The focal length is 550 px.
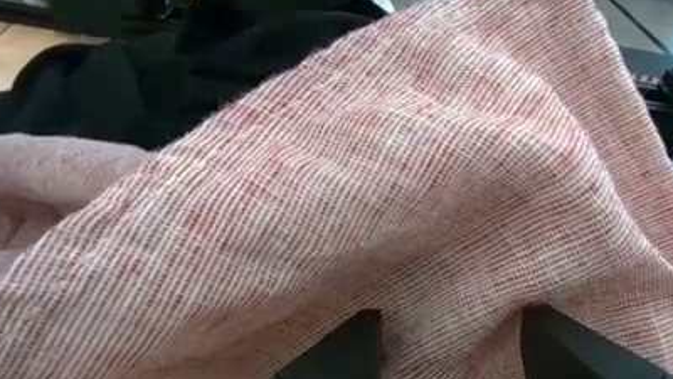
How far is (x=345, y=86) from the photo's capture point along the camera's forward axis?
0.345 ft

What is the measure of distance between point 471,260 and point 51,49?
37.5 cm

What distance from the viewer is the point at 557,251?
0.305ft

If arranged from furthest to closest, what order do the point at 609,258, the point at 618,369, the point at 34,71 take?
the point at 34,71 > the point at 609,258 > the point at 618,369

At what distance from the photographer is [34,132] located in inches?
13.27

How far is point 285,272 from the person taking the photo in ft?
0.308

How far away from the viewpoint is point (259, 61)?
401 millimetres

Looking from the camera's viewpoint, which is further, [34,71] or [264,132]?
[34,71]

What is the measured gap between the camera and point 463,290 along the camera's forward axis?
99 millimetres

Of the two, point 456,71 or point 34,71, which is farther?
point 34,71

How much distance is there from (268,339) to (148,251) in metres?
0.029

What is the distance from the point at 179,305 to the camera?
9.3cm

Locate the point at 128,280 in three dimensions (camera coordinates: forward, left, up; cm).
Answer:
(9.2, 3.3, -1.5)

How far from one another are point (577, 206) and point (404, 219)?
0.030m

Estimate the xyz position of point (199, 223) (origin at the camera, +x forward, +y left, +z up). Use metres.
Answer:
(0.094, 0.022, -0.006)

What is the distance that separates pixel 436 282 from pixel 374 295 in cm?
1.3

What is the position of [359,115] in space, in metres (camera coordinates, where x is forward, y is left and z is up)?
(0.100, -0.004, 0.013)

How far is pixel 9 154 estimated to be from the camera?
0.228 metres

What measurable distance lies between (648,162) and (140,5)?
534 mm

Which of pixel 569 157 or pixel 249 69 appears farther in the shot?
pixel 249 69

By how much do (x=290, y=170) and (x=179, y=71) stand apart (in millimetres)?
329

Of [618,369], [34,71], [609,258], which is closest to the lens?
[618,369]

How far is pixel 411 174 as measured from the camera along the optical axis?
0.302 feet
